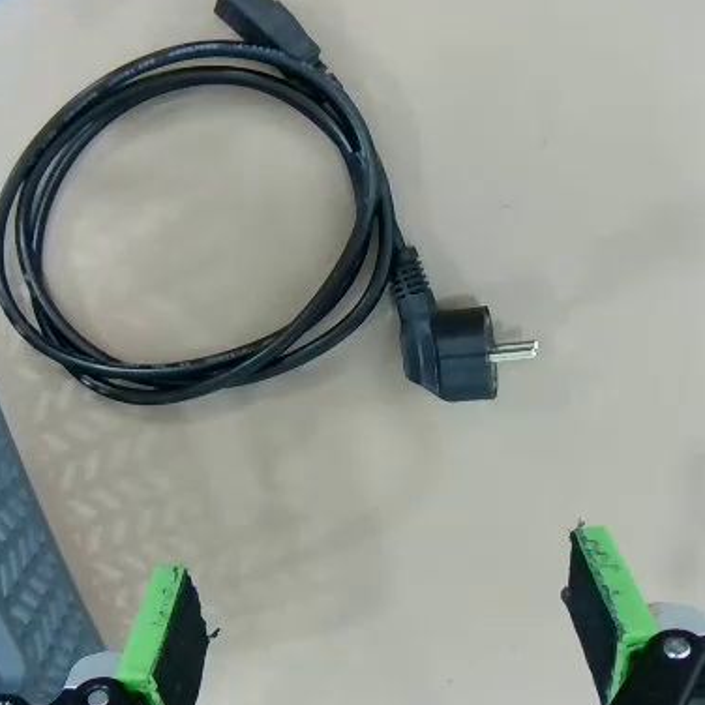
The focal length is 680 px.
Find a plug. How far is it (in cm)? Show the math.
Pixel: (450, 349)
Edge pixels: (409, 379), (463, 307)
Size in the image = sqrt((463 - 409)**2 + (379 - 307)**2) = 90 px
Actual size ~ 3.5 cm
Depth = focal length * actual size / size in the image = 680 * 3.5 / 90 = 26.4 cm
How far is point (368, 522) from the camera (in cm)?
30.2
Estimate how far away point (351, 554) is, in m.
0.305
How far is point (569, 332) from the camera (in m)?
0.291
